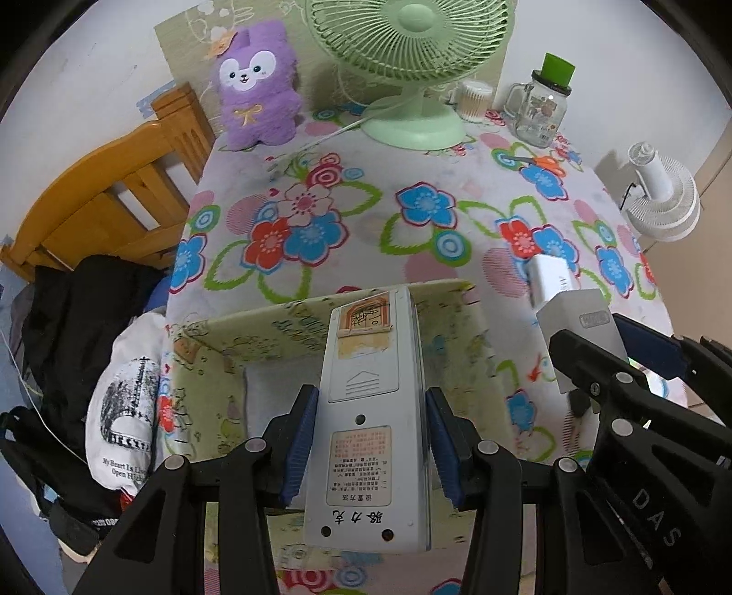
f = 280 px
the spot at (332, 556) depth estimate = 11 cm.
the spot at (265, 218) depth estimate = 31 cm.
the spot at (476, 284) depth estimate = 27 cm.
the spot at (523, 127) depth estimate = 35 cm.
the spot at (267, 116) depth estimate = 31 cm.
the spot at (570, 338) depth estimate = 10 cm.
